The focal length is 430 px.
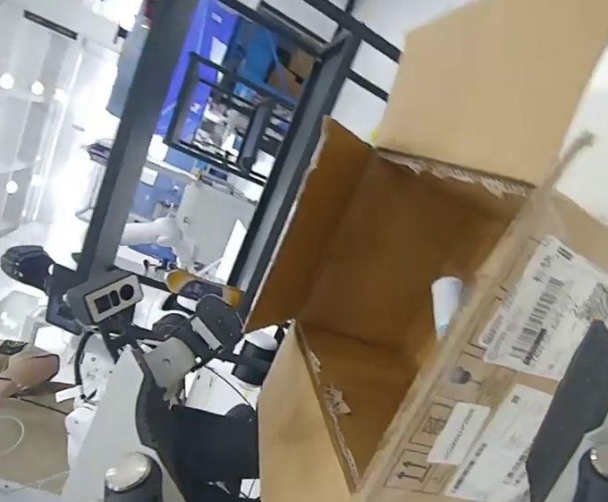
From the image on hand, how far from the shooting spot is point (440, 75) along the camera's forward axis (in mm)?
366

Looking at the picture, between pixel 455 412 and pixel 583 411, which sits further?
pixel 455 412

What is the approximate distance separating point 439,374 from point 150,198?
402.7 cm

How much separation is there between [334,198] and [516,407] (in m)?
0.302

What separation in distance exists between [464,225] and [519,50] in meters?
0.292

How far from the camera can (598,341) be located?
7.9cm

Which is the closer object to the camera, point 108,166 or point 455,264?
point 455,264

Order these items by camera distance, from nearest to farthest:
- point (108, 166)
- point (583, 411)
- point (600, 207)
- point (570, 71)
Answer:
point (583, 411) < point (570, 71) < point (600, 207) < point (108, 166)

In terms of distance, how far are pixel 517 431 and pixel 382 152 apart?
1.049ft

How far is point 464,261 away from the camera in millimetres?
511

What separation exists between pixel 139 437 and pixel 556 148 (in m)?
0.224

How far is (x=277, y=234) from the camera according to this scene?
3.278ft

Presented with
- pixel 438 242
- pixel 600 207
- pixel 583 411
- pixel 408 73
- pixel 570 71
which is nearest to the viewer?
pixel 583 411

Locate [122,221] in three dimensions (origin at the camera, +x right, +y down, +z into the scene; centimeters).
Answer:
(-42.4, -6.2, 112.1)

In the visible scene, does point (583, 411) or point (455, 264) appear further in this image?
point (455, 264)

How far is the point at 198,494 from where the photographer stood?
0.920 m

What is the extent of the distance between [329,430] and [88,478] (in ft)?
0.936

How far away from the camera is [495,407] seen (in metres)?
0.259

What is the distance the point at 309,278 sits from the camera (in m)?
0.529

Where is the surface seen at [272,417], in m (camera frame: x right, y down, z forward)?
(-0.035, 0.183, 0.469)

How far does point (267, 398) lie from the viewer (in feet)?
1.653

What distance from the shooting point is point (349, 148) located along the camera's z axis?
0.474 metres

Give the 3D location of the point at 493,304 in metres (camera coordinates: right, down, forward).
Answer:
(0.107, 0.031, 0.233)
